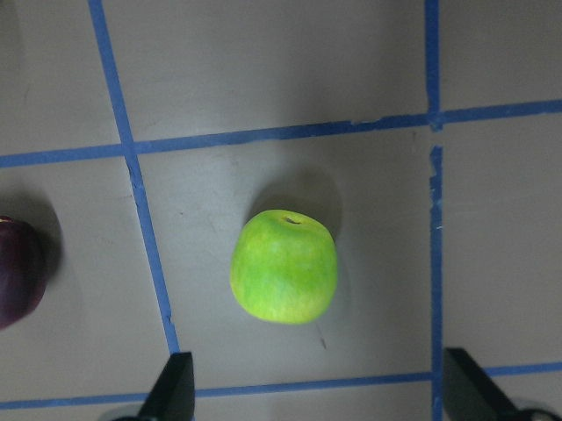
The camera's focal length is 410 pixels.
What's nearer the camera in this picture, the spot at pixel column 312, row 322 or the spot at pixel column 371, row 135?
The spot at pixel column 371, row 135, I think.
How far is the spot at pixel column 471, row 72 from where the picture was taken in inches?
I'd estimate 11.8 inches.
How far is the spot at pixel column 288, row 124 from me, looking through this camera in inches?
12.4 inches, roughly.
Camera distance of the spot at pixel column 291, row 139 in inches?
Close to 12.5 inches.
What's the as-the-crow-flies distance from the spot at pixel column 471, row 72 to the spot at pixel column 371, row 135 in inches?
Just about 3.3 inches.
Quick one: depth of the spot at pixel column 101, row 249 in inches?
About 13.8 inches from the camera.
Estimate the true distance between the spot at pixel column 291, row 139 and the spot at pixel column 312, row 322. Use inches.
They're about 6.6 inches apart.
